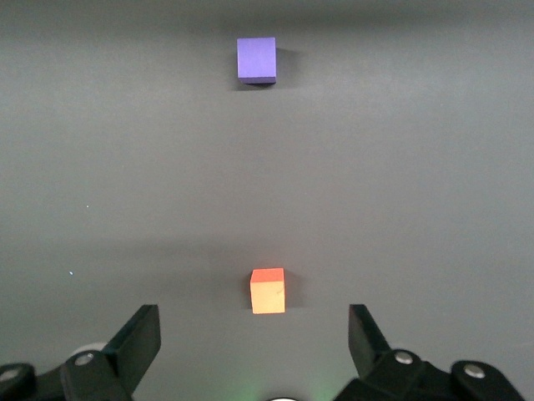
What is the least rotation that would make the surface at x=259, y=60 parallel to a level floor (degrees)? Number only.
0
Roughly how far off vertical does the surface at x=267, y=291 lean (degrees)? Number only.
88
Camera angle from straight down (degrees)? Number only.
11
